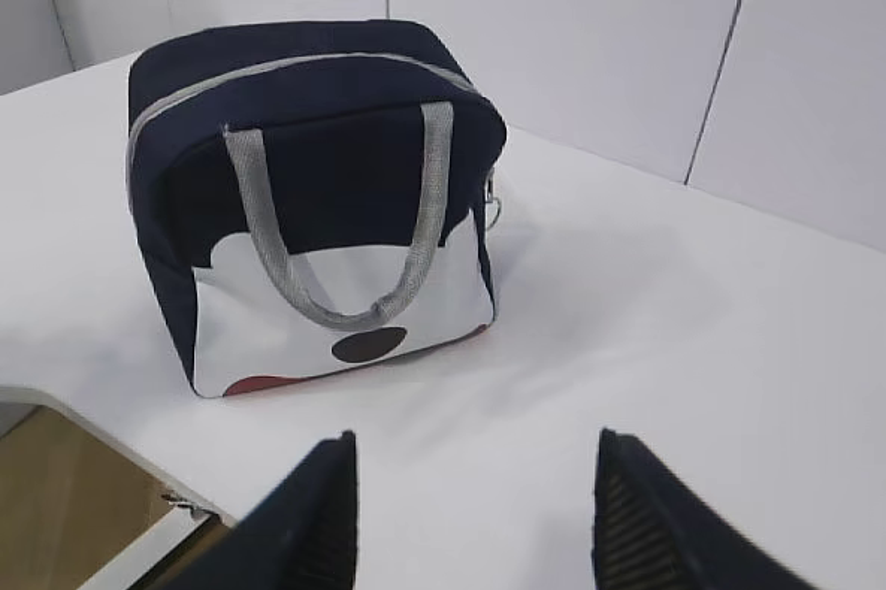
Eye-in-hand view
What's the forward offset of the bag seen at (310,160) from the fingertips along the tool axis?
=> 31.1 centimeters.
